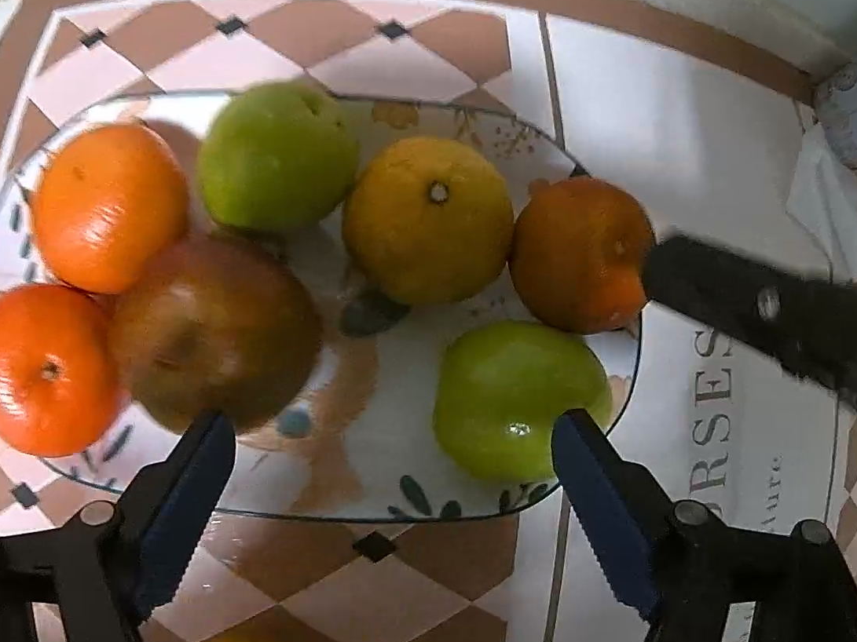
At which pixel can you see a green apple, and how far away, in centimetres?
column 274, row 165, 13.8 cm
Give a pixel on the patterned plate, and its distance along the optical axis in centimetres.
column 355, row 503, 15.0 cm
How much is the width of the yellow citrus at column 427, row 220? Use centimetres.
~5.3 cm.
